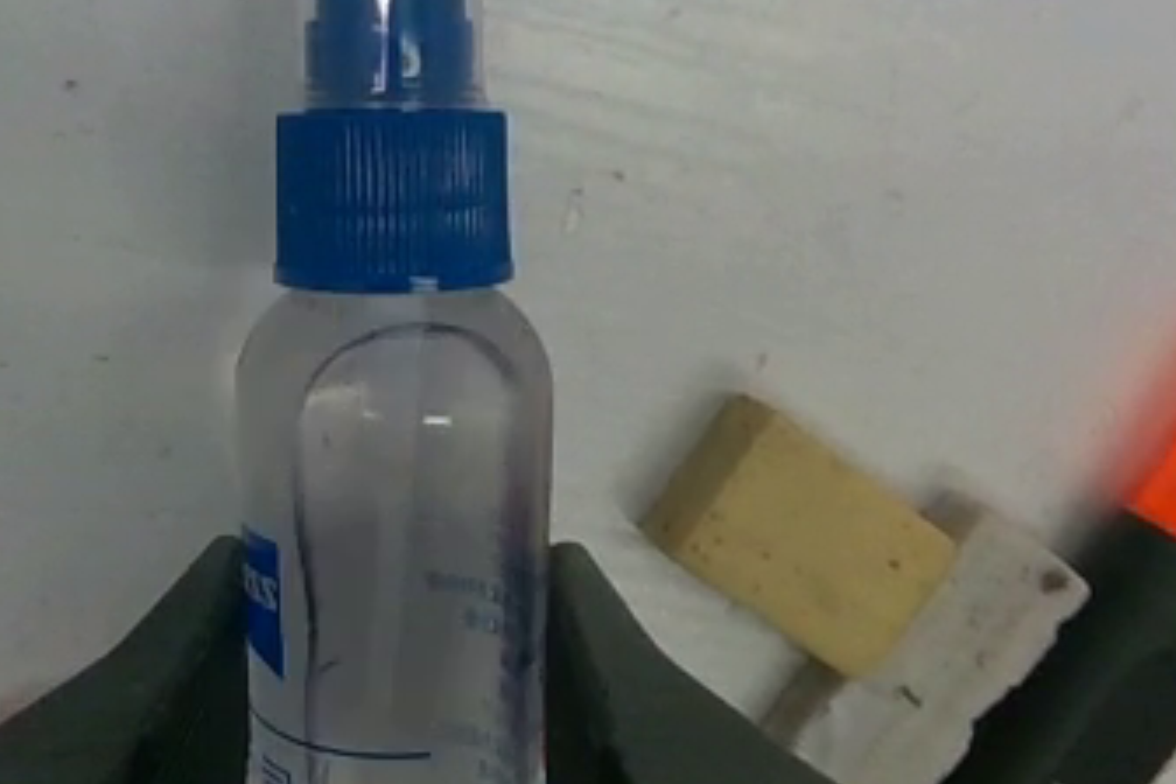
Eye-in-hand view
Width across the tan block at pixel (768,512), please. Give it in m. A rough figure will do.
0.02 metres.
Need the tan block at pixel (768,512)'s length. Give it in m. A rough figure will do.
0.03 metres.
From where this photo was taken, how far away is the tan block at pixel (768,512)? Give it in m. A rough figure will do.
0.16 metres.
